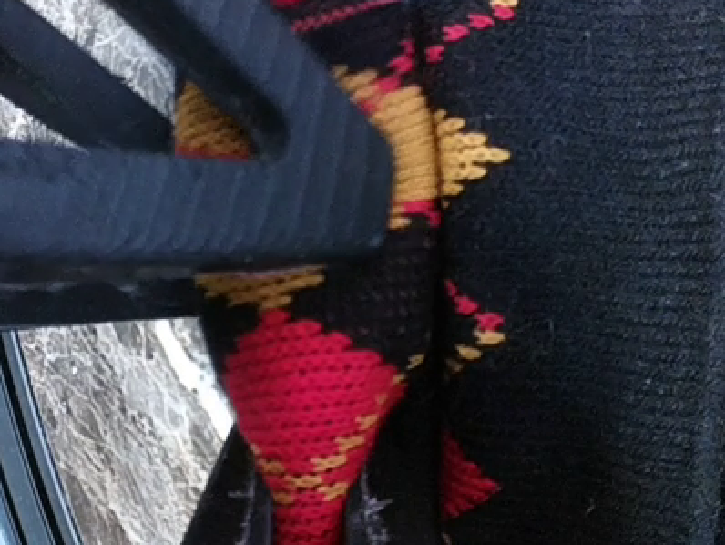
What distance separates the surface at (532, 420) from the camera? 6.9 cm
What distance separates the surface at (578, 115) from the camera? 6.5 cm
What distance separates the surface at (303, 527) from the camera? 6.6 cm
